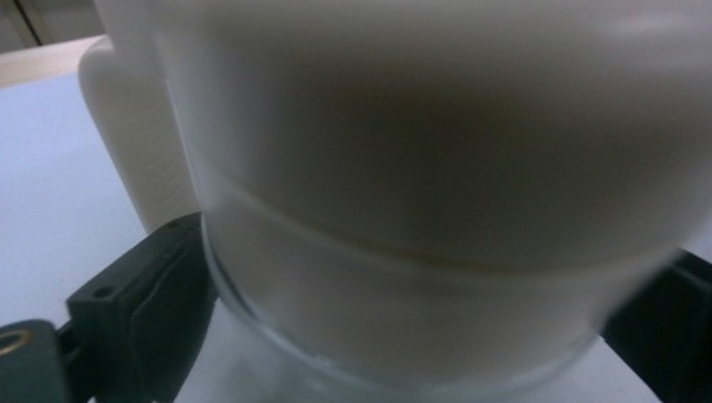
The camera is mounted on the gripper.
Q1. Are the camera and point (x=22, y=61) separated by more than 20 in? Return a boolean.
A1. False

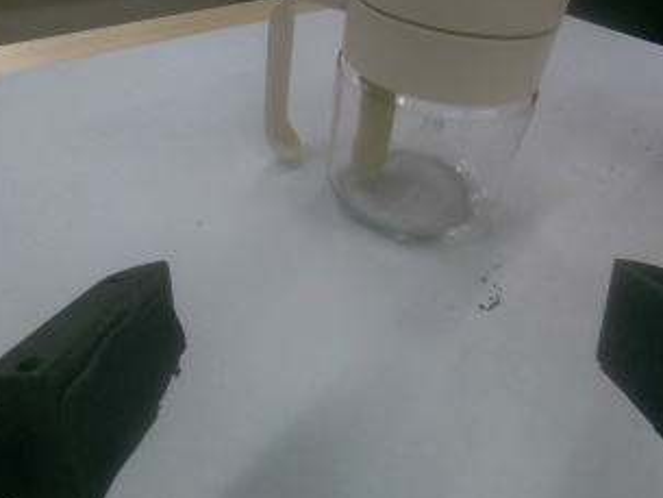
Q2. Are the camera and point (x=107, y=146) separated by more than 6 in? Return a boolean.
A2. True

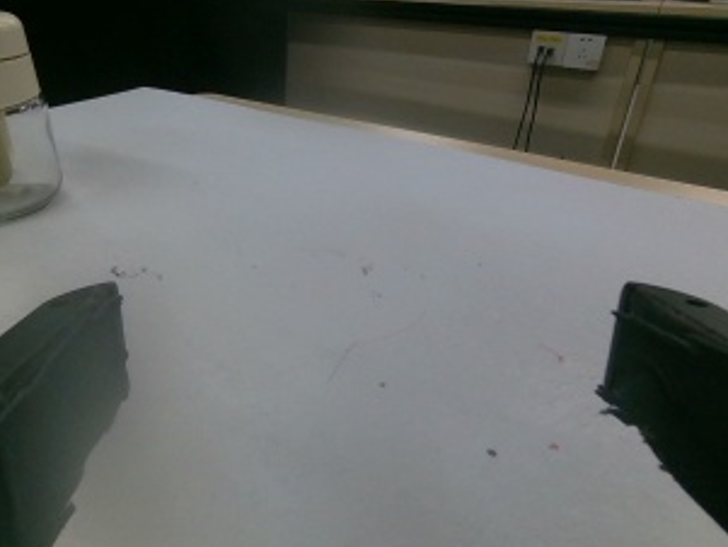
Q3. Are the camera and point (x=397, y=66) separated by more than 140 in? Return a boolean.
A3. False

